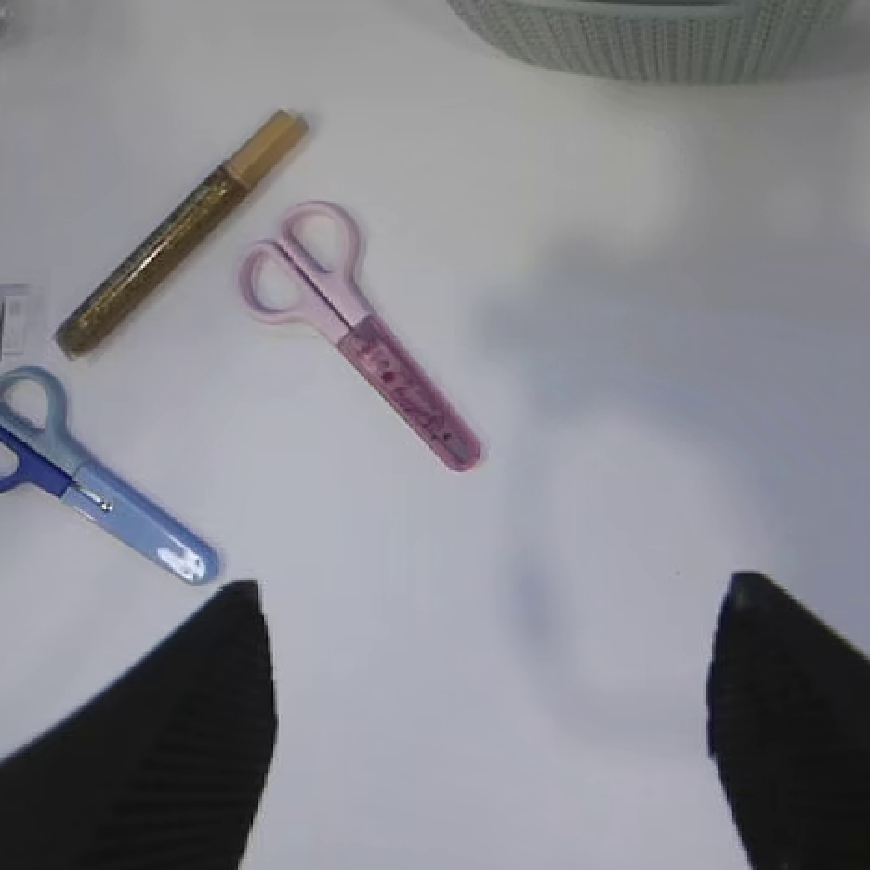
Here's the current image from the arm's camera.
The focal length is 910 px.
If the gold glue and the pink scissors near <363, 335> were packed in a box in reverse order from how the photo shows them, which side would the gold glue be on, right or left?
right
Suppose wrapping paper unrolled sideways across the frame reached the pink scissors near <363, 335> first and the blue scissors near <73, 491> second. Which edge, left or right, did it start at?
right
